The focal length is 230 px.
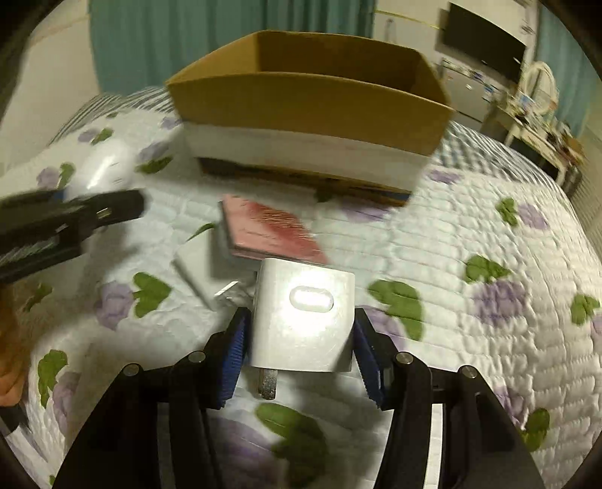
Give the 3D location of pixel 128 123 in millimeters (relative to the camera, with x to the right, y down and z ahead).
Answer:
(-286, -214, 262)

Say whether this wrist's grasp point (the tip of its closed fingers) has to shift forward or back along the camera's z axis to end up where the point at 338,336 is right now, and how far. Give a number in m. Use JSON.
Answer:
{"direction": "back", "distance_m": 0.036}

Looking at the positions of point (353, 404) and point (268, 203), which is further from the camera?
point (268, 203)

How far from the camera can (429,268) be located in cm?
15.0

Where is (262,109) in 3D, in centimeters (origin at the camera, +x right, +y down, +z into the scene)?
(-2.7, -10.1, 14.0)

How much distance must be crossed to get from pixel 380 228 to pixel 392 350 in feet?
0.386

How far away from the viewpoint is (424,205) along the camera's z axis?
191 mm

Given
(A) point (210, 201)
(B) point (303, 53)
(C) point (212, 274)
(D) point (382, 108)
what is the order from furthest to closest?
1. (B) point (303, 53)
2. (A) point (210, 201)
3. (C) point (212, 274)
4. (D) point (382, 108)

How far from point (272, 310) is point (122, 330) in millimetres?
108

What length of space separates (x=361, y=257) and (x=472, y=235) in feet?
0.368

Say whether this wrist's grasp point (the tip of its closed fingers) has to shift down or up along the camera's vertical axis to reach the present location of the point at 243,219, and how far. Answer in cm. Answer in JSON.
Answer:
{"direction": "up", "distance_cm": 5.7}

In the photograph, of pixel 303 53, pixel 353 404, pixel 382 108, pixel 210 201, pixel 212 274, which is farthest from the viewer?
pixel 303 53

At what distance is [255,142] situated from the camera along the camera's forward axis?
6.68 inches

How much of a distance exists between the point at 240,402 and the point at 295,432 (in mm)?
32

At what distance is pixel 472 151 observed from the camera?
240 mm

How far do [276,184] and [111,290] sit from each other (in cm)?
17.1

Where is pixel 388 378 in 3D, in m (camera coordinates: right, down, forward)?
(0.029, 0.041, 0.064)

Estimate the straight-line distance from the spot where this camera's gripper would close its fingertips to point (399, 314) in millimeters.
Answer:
60

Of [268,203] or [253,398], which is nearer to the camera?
[253,398]

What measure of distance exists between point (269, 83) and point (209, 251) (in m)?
0.124

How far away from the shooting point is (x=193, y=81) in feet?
0.406

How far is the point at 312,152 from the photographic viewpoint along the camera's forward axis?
0.551 ft

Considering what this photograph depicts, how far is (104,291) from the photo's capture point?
0.126 metres

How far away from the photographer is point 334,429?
9.2cm

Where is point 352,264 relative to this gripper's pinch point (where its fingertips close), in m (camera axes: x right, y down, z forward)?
(0.035, -0.028, 0.029)

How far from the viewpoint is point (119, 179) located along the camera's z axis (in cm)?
20.9

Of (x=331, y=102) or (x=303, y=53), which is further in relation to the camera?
(x=303, y=53)
